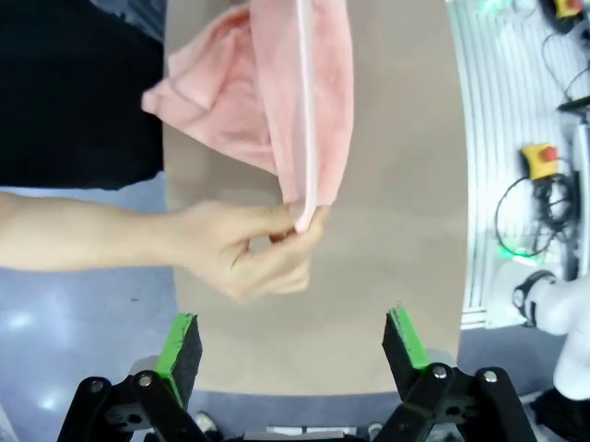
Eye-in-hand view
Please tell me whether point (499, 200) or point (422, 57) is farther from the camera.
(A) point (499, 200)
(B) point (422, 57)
(A)
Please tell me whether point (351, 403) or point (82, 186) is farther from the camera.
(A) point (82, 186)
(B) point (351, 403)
(B)
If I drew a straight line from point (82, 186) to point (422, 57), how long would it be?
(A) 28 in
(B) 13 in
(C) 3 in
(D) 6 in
(A)
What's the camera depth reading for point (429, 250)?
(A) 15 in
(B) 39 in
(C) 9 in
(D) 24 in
(D)
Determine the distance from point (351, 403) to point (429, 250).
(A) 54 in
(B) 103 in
(A)
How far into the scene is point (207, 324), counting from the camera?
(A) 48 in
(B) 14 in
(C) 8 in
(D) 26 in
(D)
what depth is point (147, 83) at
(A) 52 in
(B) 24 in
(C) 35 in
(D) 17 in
(B)
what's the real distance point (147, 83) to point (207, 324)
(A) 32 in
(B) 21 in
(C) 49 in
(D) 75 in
(B)
